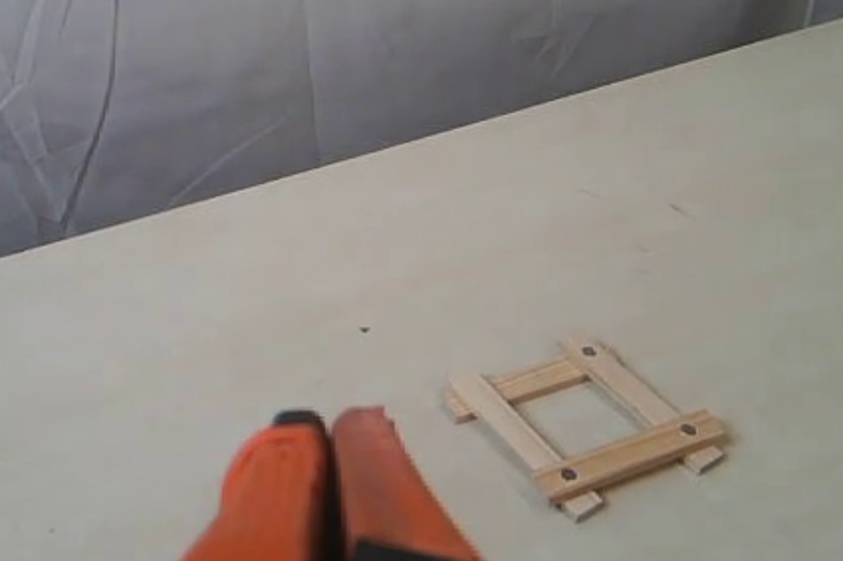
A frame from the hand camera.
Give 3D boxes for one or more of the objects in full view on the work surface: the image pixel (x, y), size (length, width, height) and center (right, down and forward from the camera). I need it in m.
- wooden square frame: [667, 435]; [0.117, 0.107, 0.016]; [0.087, 0.077, 0.573] m

